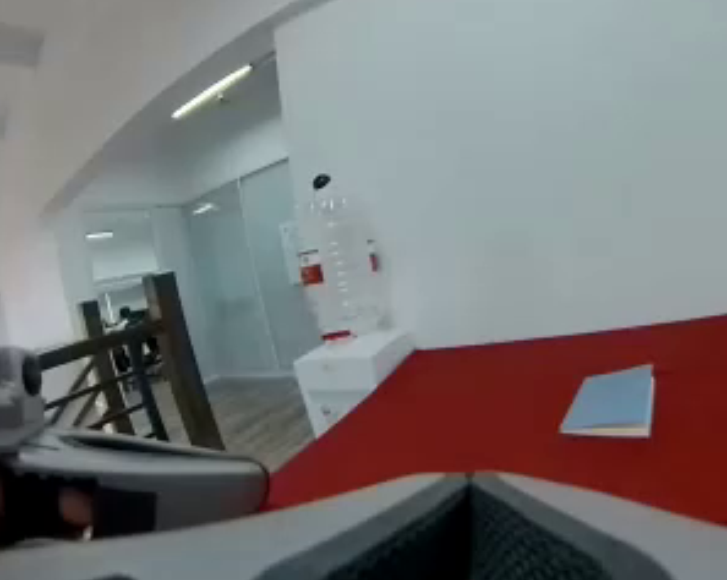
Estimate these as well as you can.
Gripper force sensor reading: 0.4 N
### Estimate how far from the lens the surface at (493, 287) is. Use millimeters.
1118

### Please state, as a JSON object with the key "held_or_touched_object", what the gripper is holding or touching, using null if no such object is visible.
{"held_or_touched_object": null}

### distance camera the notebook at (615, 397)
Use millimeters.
551

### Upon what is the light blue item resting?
The light blue item is resting on the red surface.

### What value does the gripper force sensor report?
The gripper force sensor reports a value of 0.4 N.

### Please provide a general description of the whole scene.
The photograph shows an indoor space with a red surface in the foreground, on which a light blue, notebook-like item lies against the backdrop of a plain pale wall. To the left, large clear plastic bottles with red labels stand on a white piece of furniture, near a dark wooden railing. Glass partitions, a wood-look floor and ceiling lights are visible in the background, and parts of the gripper appear along the lower edge.

